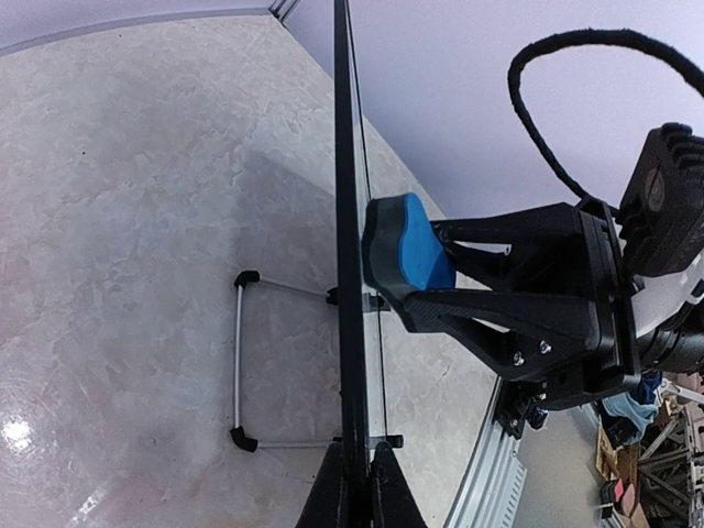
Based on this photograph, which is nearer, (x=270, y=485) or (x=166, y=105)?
(x=270, y=485)

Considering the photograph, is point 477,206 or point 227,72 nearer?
point 227,72

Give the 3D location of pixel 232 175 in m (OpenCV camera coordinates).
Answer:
(-0.126, -0.094, 0.388)

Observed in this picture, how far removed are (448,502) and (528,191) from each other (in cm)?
50.1

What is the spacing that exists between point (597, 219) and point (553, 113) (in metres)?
0.47

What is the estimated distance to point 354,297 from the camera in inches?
3.70

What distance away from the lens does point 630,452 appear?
253.0 centimetres

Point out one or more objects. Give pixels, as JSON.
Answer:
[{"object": "wire stand", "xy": [238, 364]}]

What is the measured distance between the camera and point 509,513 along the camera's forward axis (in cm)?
43.6

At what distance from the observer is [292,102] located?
20.00 inches

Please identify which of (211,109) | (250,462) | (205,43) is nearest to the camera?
(250,462)

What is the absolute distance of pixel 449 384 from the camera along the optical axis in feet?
1.54

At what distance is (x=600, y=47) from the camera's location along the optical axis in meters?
0.44

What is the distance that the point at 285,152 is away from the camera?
45.5 centimetres

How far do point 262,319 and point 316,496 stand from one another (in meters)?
0.28

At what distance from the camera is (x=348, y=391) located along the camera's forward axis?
0.09m

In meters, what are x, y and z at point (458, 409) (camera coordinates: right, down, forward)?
(0.134, 0.184, 0.459)

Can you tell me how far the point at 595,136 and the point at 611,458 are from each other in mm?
759
